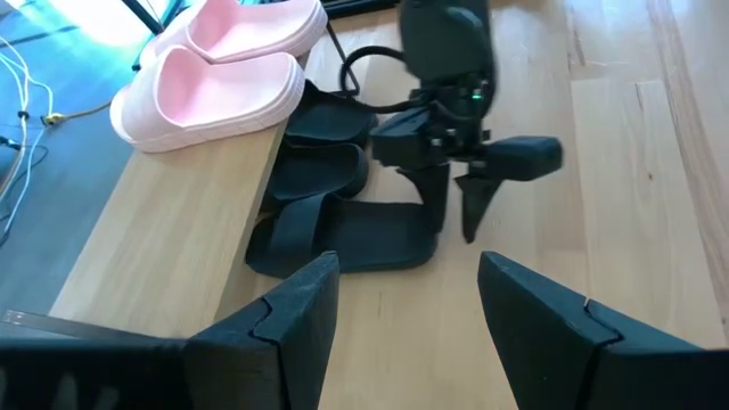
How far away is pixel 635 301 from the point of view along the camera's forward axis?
334mm

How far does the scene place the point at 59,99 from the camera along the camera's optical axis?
9.050 ft

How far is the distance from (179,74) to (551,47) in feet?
1.551

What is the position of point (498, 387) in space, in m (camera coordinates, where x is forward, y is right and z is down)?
(0.337, 0.120, 0.166)

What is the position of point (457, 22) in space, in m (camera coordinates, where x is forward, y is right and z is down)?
(0.240, 0.059, -0.122)

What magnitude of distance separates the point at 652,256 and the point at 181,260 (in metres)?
0.438

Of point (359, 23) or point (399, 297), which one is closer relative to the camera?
point (399, 297)

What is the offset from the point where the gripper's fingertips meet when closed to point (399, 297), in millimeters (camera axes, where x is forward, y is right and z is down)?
(294, 25, 79)

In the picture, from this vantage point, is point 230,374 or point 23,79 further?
point 23,79

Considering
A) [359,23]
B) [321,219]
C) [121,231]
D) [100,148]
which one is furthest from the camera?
[100,148]

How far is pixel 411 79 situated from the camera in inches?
21.85

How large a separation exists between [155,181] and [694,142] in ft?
1.888

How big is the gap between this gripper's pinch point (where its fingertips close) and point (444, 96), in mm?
214

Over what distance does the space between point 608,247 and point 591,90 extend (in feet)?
0.682

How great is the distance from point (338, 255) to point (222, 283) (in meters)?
0.159

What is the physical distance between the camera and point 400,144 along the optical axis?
293 mm

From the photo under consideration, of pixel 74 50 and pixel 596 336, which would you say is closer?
pixel 596 336

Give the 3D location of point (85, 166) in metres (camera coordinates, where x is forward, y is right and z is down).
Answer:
(2.258, -1.744, -0.255)

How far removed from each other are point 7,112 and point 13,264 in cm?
159.4

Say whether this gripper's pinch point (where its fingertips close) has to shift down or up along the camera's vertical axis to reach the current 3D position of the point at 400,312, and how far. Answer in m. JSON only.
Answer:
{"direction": "down", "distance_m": 0.093}

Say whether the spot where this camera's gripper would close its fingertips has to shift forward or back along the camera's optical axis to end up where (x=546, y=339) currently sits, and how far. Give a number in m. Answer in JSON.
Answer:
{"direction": "back", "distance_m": 0.041}

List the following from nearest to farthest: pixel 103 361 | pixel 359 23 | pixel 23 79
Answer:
pixel 103 361
pixel 359 23
pixel 23 79

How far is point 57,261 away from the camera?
192.6 cm

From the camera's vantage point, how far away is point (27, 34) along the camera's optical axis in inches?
139.33

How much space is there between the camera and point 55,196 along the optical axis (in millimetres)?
2201

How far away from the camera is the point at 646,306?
33.0 centimetres

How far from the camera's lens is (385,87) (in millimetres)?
564
